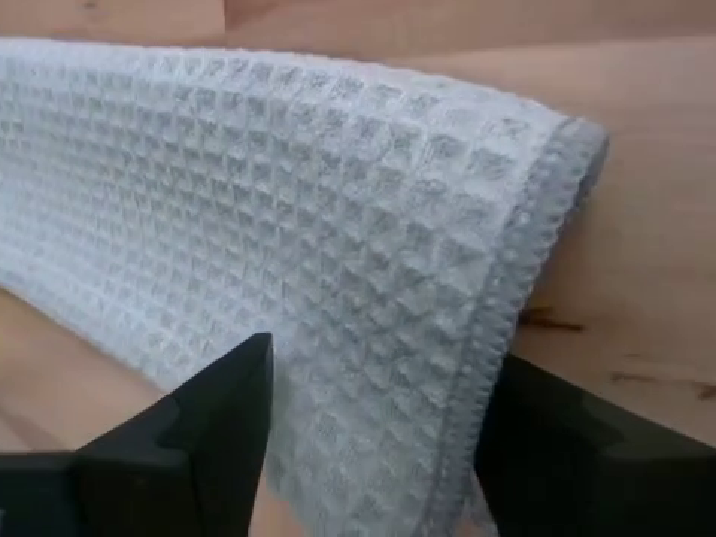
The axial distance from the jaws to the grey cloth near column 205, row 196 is 0.7 in.
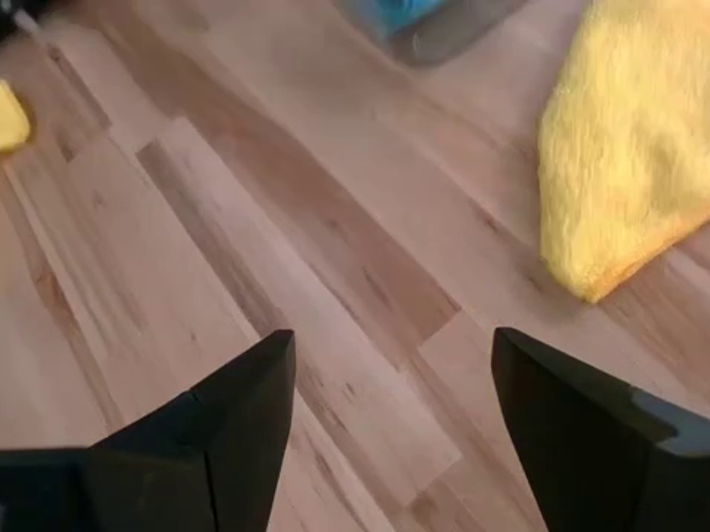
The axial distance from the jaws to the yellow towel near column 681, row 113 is 5.2 in.
